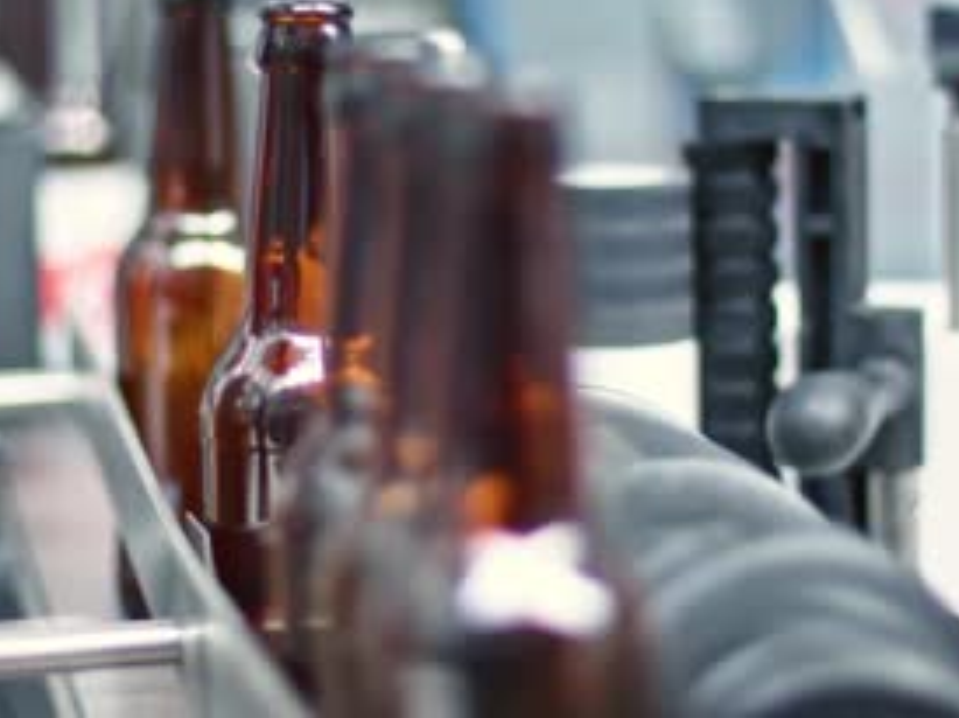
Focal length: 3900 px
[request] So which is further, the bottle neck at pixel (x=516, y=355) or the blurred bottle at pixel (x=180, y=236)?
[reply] blurred bottle
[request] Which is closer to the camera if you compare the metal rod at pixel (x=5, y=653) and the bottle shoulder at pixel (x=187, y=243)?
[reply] metal rod
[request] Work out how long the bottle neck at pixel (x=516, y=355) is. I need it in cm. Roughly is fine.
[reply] 9
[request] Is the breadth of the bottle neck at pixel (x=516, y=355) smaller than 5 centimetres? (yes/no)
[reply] Yes
